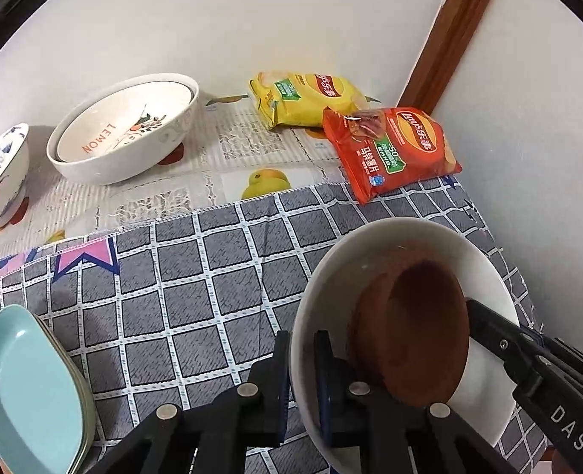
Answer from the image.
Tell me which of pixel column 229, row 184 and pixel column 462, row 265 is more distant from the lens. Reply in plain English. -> Pixel column 229, row 184 is farther.
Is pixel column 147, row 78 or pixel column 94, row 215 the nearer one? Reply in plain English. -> I'd say pixel column 94, row 215.
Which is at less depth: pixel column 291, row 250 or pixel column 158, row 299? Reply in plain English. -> Pixel column 158, row 299.
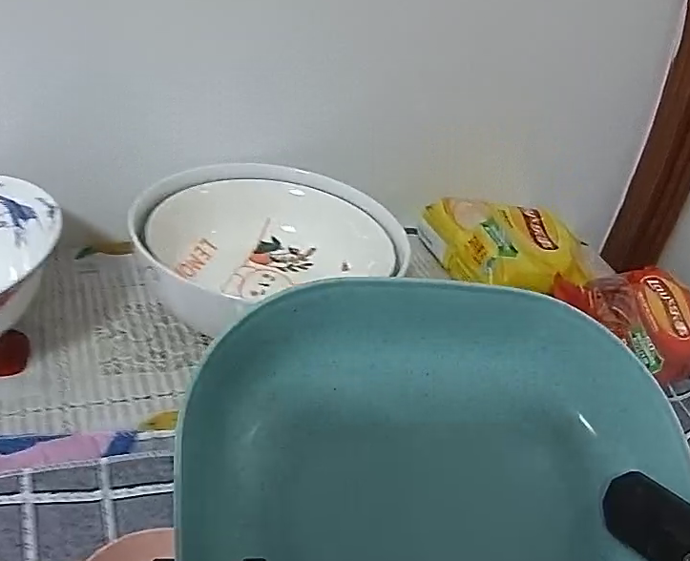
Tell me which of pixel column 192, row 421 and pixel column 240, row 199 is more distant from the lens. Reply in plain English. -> Pixel column 240, row 199 is farther.
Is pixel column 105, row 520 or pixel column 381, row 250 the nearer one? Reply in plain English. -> I'd say pixel column 105, row 520.
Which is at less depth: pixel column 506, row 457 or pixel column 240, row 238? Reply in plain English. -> Pixel column 506, row 457.
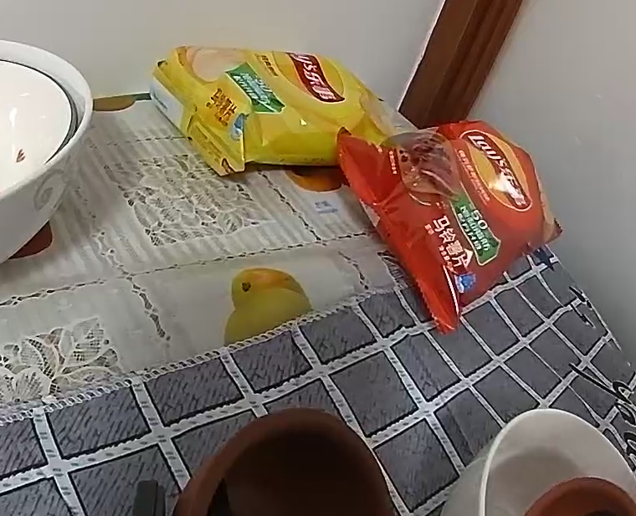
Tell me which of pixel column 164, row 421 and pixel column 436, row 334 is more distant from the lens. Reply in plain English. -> Pixel column 436, row 334 is farther.
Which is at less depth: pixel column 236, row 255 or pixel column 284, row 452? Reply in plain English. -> Pixel column 284, row 452.
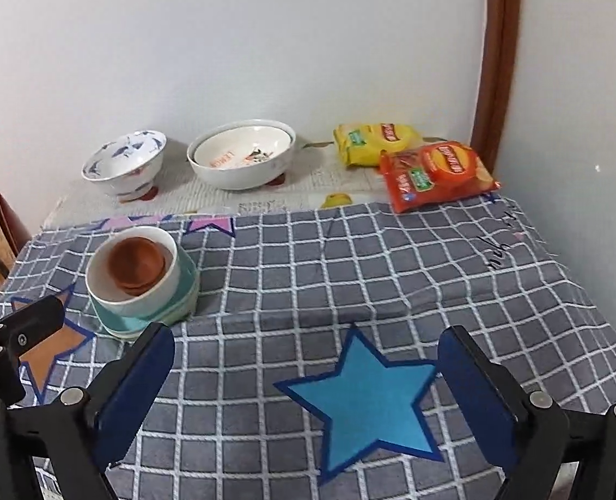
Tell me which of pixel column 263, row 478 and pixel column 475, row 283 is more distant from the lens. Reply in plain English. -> Pixel column 475, row 283 is farther.
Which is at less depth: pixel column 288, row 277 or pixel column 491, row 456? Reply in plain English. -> Pixel column 491, row 456.
